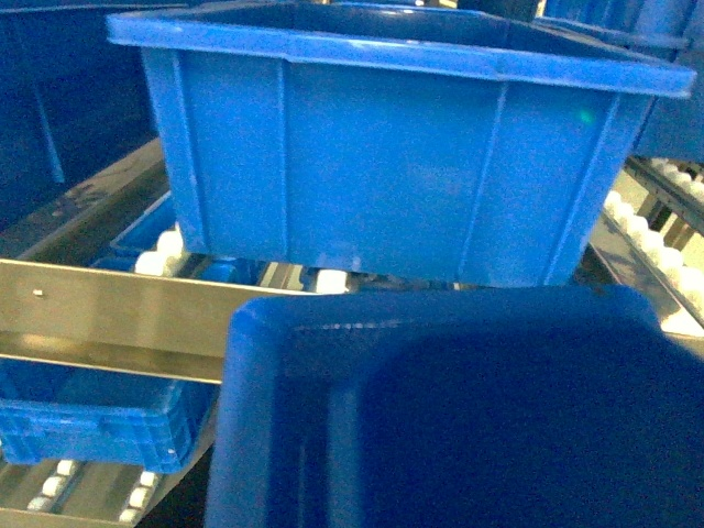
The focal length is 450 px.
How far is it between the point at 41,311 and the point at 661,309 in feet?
1.51

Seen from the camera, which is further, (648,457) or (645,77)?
(645,77)

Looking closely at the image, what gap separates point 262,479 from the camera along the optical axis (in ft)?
0.27

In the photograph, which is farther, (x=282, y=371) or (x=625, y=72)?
(x=625, y=72)

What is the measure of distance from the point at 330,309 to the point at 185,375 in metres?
0.27

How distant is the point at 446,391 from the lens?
9.1 cm

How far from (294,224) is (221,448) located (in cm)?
24.9

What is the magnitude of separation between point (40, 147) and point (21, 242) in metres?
0.14

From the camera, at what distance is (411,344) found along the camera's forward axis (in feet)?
0.35

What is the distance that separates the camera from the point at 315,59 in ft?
0.82

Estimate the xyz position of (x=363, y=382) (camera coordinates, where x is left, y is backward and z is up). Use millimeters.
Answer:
(0, -92, -23)

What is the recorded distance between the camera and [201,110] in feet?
0.94

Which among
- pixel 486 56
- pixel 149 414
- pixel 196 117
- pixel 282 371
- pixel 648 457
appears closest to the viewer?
pixel 648 457

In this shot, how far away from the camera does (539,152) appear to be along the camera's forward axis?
0.28 m

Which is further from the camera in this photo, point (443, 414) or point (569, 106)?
point (569, 106)

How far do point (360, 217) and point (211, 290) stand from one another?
0.12 metres

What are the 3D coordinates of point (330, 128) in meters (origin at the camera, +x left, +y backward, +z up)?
(0.020, -0.283, 0.093)

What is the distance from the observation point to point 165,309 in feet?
1.10

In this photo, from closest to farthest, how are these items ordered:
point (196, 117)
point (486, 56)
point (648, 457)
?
point (648, 457)
point (486, 56)
point (196, 117)

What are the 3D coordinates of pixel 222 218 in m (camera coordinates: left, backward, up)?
(0.104, -0.329, 0.041)

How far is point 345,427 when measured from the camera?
0.08m

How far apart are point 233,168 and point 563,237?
233 millimetres

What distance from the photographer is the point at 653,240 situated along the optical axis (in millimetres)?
466
